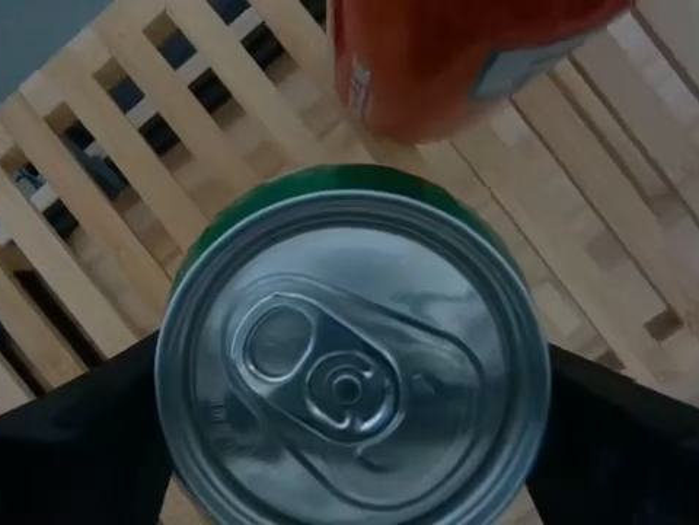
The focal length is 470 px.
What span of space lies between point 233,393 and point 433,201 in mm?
45

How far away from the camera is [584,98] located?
0.612 feet

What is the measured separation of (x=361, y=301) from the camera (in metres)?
0.075

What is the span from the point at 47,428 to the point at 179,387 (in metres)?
0.022

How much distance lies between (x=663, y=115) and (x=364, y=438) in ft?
0.592

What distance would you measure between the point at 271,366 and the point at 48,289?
162mm

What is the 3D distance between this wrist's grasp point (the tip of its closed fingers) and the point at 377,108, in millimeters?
77

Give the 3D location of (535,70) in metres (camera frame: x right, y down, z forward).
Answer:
(0.038, -0.039, 0.100)

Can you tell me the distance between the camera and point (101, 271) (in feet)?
0.610

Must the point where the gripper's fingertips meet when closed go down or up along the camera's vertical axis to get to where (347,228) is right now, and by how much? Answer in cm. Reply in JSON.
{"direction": "up", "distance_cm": 2.6}

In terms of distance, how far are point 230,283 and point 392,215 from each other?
28 millimetres

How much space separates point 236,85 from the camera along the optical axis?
18.2 cm

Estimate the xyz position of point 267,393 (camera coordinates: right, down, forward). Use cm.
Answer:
(-1.3, 2.1, 7.4)

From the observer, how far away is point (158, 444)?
0.253ft

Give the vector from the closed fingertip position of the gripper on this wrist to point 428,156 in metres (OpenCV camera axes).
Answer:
(0.030, -0.061, 0.075)

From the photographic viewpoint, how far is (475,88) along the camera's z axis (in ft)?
0.343

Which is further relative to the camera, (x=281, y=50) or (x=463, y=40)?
(x=281, y=50)

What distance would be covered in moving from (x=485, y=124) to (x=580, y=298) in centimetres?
7.7

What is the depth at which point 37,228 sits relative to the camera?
0.596 feet

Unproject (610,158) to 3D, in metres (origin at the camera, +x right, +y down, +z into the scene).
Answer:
(0.099, -0.040, 0.188)

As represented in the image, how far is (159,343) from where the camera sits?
2.92 inches

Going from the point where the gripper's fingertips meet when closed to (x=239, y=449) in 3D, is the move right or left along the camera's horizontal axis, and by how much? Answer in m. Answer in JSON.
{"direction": "left", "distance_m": 0.018}

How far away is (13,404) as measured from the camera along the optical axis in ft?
0.610

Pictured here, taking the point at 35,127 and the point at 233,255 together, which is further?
the point at 35,127

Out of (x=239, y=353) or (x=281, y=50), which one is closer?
(x=239, y=353)
